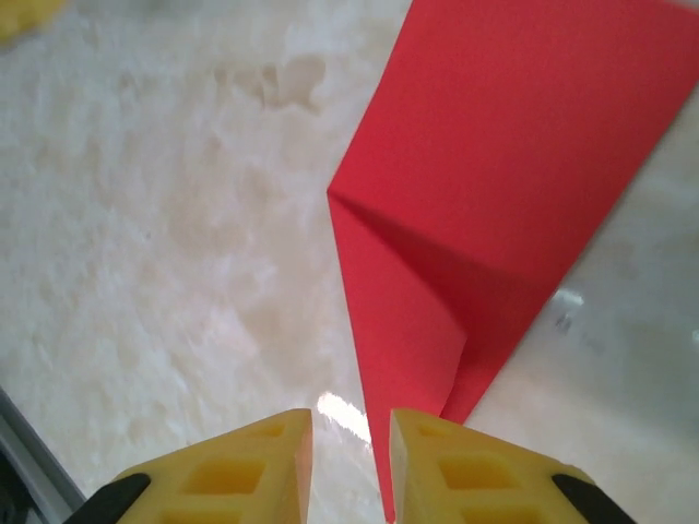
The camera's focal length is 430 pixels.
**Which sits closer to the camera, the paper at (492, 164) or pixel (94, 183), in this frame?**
the paper at (492, 164)

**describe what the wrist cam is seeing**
A folded red sheet, apparently paper, lies on a glossy beige marbled surface, with two yellow gripper fingers at the bottom edge.

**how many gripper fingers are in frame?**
Two

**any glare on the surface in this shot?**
Yes, a few small bright reflections

